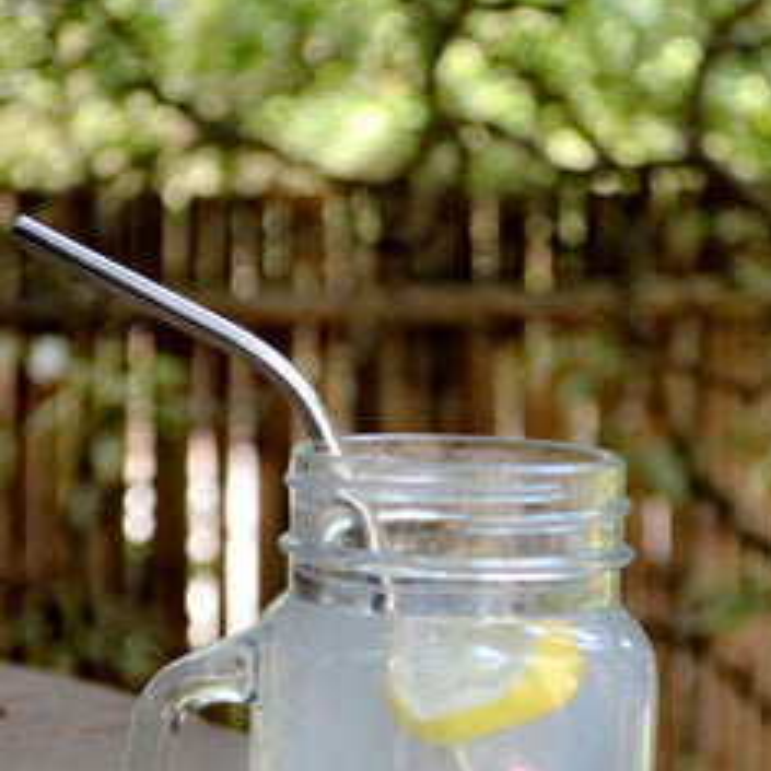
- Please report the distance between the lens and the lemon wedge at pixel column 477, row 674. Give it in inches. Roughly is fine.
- 24 in
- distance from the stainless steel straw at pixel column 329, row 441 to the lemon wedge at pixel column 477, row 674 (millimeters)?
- 59 mm
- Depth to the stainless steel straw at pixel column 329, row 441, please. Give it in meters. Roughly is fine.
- 0.62 m
